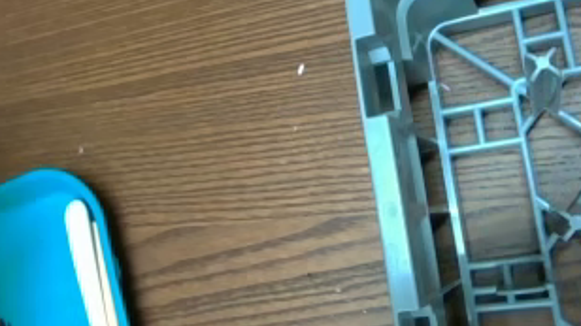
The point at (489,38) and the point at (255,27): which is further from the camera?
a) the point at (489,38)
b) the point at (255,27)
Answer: b) the point at (255,27)
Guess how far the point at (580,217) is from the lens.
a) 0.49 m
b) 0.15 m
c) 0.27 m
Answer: c) 0.27 m
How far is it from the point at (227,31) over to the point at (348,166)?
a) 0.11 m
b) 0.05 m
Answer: a) 0.11 m
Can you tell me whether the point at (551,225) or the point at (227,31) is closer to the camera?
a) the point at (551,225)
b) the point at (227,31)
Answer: a) the point at (551,225)
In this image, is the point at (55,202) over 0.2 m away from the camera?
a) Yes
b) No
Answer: a) Yes
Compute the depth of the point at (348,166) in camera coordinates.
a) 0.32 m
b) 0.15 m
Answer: a) 0.32 m
